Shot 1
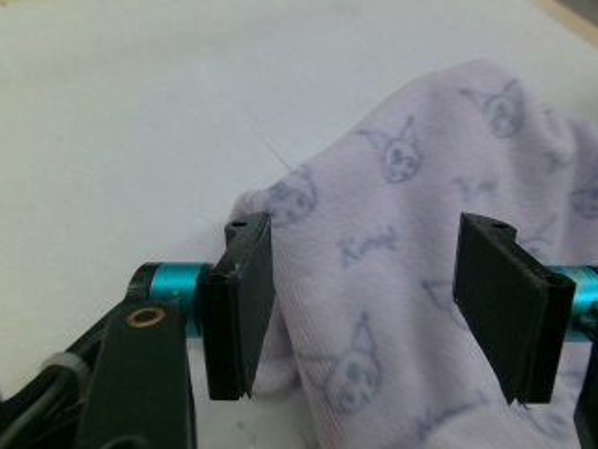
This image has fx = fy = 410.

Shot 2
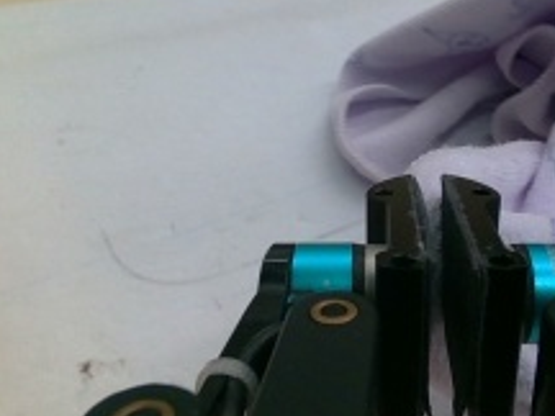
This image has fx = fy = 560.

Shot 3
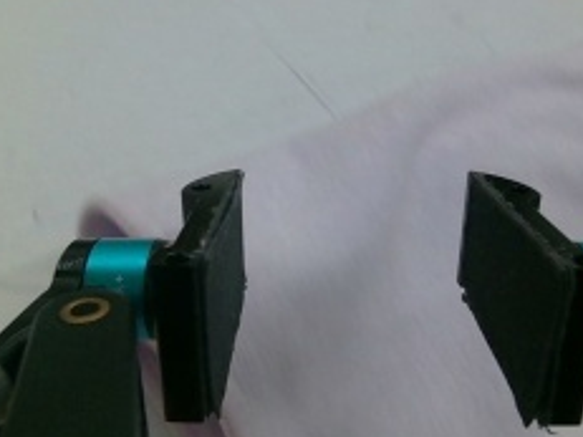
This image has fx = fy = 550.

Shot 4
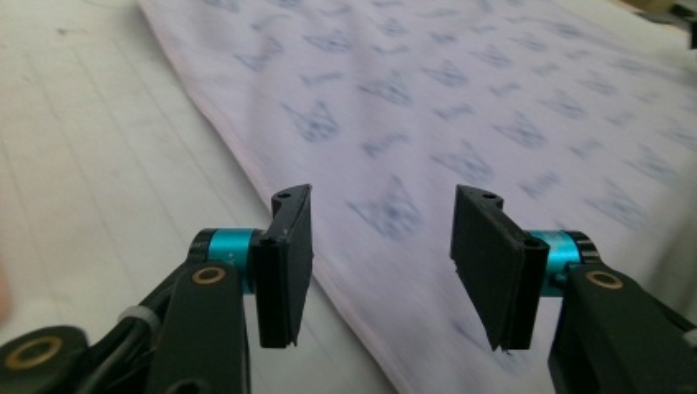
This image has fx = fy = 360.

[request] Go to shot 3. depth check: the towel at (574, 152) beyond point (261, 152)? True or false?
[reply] true
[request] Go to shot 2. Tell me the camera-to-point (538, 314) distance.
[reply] Point (538, 314) sits about 0.075 m away.
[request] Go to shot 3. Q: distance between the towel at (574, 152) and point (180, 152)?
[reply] My estimate is 0.185 m.
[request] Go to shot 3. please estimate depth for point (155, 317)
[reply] Estimated at 0.074 m.
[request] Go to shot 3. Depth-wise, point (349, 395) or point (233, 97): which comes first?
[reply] Point (349, 395).
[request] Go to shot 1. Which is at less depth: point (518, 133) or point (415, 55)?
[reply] Closer: point (518, 133)
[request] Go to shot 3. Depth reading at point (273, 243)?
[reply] Somewhere near 0.182 m.
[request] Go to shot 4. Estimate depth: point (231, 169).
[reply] 0.154 m from the camera.
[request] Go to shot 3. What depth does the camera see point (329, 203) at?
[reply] I'd estimate 0.199 m.
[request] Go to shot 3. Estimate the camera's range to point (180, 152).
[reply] 0.197 m or so.
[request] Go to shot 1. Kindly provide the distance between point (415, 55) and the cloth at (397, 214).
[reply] Around 0.187 m.
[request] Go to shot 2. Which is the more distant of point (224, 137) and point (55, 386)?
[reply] I think point (224, 137).
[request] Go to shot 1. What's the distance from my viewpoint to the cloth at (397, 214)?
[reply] 0.153 m or so.
